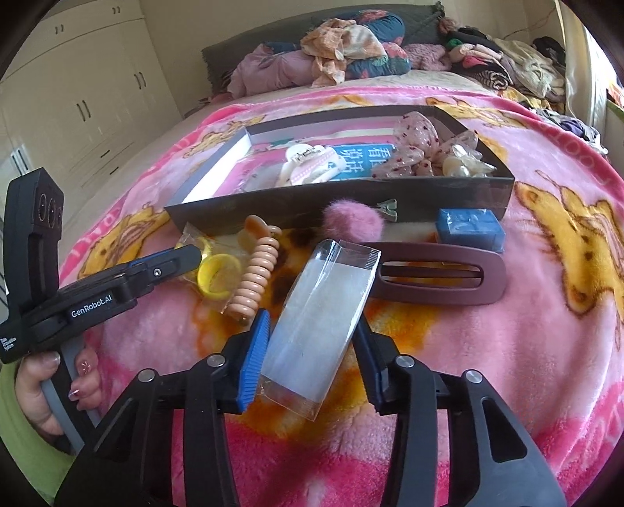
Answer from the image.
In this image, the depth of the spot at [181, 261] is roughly 14.9 centimetres.
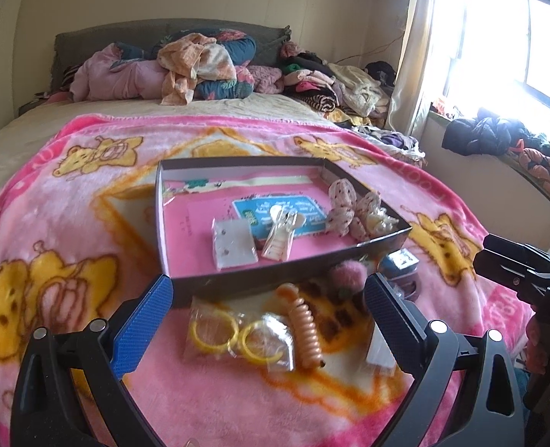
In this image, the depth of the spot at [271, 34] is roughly 161.1 centimetres.
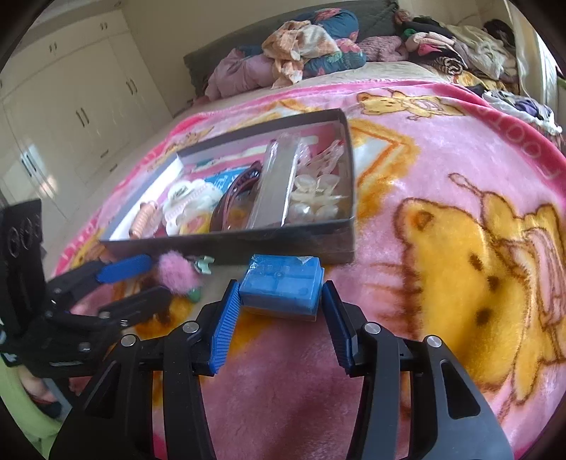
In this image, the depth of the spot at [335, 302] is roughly 9.5 centimetres.
